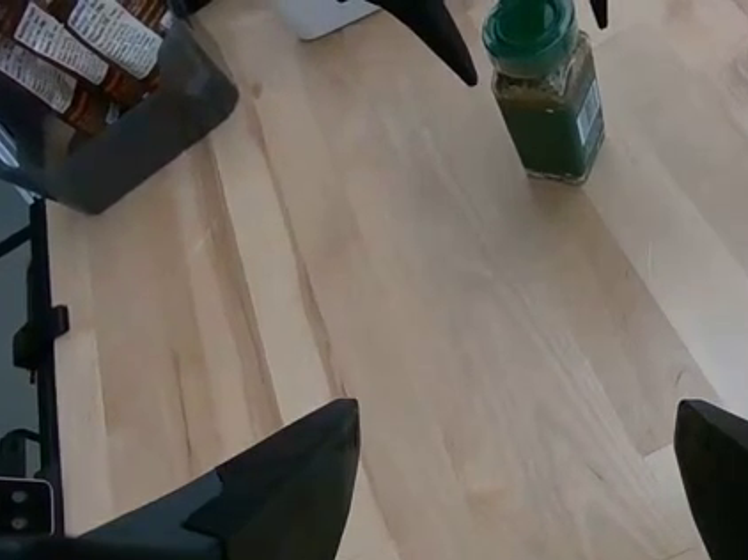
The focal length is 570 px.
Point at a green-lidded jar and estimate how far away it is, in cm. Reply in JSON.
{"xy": [537, 45], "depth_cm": 26.3}
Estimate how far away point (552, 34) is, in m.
0.261
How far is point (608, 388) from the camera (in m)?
0.304
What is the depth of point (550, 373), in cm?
31.8
